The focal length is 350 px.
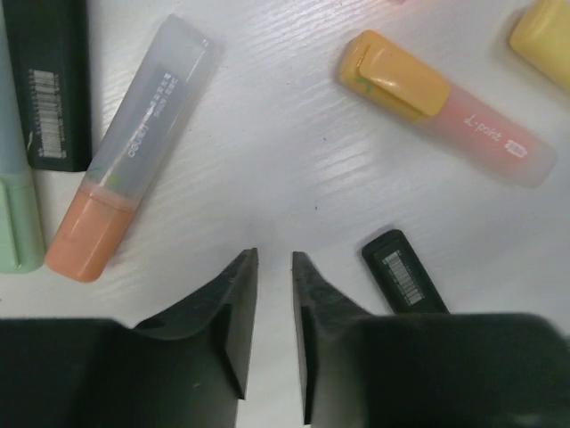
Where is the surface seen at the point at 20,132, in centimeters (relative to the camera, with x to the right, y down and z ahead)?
(-10.6, -3.4, 13.6)

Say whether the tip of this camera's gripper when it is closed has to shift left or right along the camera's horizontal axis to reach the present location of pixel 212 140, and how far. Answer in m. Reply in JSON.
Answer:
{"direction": "left", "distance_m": 0.028}

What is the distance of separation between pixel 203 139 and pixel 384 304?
0.107 m

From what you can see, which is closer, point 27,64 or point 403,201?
point 27,64

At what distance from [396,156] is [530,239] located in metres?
0.099

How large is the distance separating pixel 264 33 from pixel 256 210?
0.253 ft

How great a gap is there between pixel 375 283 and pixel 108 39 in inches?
6.59

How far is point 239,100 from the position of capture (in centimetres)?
15.1

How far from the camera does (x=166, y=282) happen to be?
0.573 ft

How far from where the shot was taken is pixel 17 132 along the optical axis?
0.135 metres

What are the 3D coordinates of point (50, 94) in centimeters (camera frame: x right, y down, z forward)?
(-8.9, -4.7, 13.0)

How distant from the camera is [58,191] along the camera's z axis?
0.501 ft

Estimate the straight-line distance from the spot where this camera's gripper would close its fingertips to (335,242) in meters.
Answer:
0.043

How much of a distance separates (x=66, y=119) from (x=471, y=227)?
0.651ft

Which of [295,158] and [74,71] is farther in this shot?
[295,158]

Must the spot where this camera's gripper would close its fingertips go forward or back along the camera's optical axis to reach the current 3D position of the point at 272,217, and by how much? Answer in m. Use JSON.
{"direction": "forward", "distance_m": 0.021}

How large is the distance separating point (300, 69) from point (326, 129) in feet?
0.092

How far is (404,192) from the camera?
0.176 m

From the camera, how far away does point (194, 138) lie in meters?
0.153

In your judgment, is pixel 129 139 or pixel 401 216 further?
pixel 401 216

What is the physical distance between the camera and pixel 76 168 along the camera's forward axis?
0.143m

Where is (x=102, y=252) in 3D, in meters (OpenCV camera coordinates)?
(-0.080, 0.015, 0.150)

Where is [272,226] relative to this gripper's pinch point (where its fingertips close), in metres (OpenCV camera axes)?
(-0.002, -0.013, 0.023)

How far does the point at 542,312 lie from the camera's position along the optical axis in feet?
0.710

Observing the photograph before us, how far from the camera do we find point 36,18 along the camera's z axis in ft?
0.394
